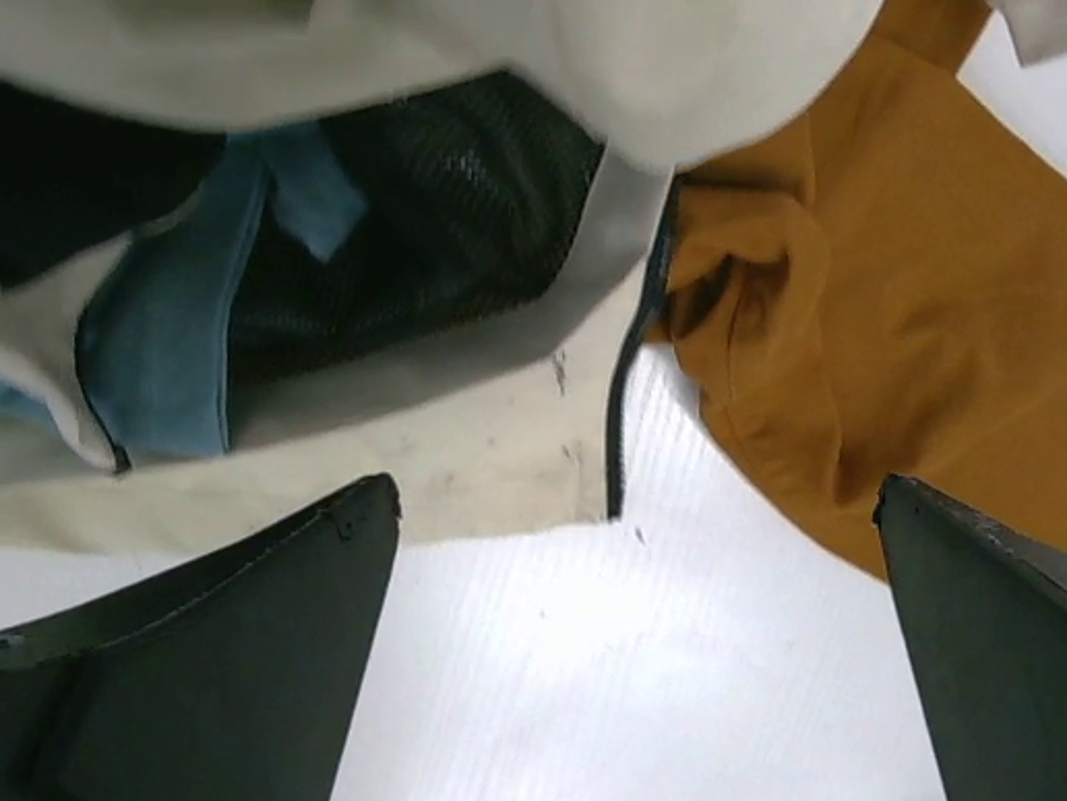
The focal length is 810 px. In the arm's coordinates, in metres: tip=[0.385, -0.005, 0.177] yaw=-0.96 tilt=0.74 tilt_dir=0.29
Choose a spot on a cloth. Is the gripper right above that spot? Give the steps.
Cloth: at (972, 346)
Where the gripper would land: (525, 364)
Offset right in the image ≈ 0.181 m
Offset up in the image ≈ 0.001 m
Image right, in the arm's axes = (cos(yaw), sin(yaw)) = (cos(-0.96), sin(-0.96)) = (0.574, -0.819)
Image up, in the arm's axes = (-sin(yaw), cos(yaw)) = (0.819, 0.574)
Move = offset right × image right + offset up × image up = 0.181 × (0.574, -0.819) + 0.001 × (0.819, 0.574) = (0.105, -0.148) m
Target = tip + move = (0.385, -0.005) + (0.105, -0.148) = (0.490, -0.153) m
Distance to move = √(0.105² + (-0.148)²) = 0.181 m
Lined up (within 0.02 m)? 0.181 ≥ 0.02, so no
